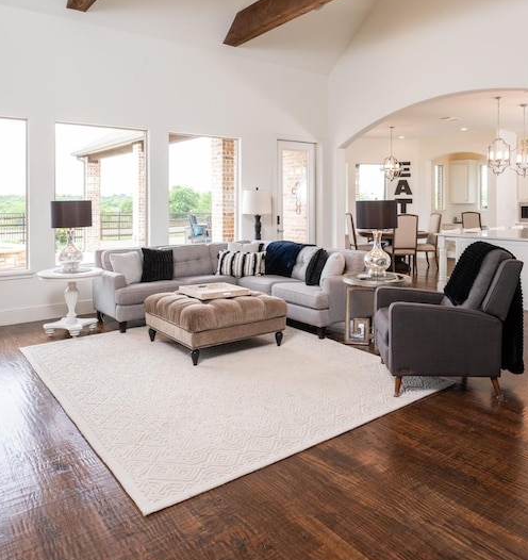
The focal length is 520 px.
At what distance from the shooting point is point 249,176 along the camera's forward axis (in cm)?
752

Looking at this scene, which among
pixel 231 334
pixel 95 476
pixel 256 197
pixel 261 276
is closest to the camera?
pixel 95 476

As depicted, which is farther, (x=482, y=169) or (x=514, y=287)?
(x=482, y=169)

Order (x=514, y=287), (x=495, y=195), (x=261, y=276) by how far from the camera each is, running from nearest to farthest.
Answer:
(x=514, y=287), (x=261, y=276), (x=495, y=195)

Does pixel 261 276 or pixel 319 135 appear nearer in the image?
pixel 261 276

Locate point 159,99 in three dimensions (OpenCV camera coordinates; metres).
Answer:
(-1.30, -2.25, 6.58)

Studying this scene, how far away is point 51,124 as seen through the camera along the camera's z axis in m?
5.87

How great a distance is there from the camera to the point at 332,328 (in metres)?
5.28

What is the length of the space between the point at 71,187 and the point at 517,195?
938 centimetres

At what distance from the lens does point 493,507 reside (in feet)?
7.04

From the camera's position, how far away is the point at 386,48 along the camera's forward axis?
7.10 metres

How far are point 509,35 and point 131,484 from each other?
19.0 ft

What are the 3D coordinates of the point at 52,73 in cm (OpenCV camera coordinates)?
(-231, -225, 583)

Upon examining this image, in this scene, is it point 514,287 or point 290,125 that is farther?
point 290,125

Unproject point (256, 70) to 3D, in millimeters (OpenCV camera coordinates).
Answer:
(-109, -2983, 7481)

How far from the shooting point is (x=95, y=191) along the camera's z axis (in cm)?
641

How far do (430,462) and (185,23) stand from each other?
595 centimetres

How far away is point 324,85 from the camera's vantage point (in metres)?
8.26

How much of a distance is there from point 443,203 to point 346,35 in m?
6.41

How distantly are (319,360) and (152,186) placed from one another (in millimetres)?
3551

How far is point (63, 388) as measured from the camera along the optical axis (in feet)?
12.1

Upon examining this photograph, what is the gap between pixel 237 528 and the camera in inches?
81.2

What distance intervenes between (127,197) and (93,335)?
2.18m
